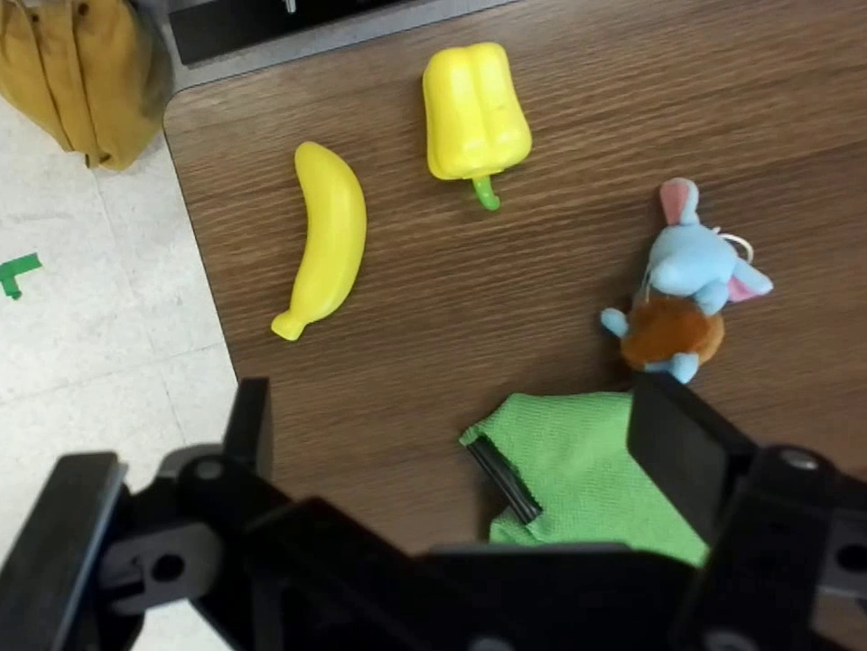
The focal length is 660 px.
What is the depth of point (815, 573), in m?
0.09
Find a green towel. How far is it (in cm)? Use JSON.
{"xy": [556, 435], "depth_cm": 34.2}
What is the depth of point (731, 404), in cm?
37.1
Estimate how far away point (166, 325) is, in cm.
105.7
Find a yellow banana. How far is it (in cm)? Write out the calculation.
Location: (331, 191)
Opposite edges: (312, 321), (335, 154)
Span in pixels = √((335 - 312)² + (321 - 154)²) = 169 px
Physical span ≈ 8.2 cm
Distance from the camera = focal length · physical span / span in pixels = 660 · 8.2 / 169 = 32.0 cm
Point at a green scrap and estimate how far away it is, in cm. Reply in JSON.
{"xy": [27, 263], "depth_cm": 103.7}
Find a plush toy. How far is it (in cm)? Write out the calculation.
Location: (697, 269)
Opposite edges: (656, 291), (720, 234)
Span in pixels = √((720 - 656)² + (291 - 234)²) = 86 px
Physical span ≈ 4.1 cm
Distance from the camera = focal length · physical span / span in pixels = 660 · 4.1 / 86 = 31.5 cm
